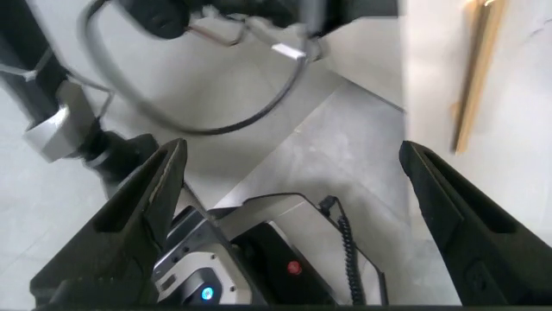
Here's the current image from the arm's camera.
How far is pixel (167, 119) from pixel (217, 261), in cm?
43.0 cm.
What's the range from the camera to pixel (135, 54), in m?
0.602 m.
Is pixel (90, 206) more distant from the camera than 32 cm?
Yep.
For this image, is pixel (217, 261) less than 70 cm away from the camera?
Yep.
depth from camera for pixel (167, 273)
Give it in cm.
46.8 cm.
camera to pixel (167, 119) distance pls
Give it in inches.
28.8 in.
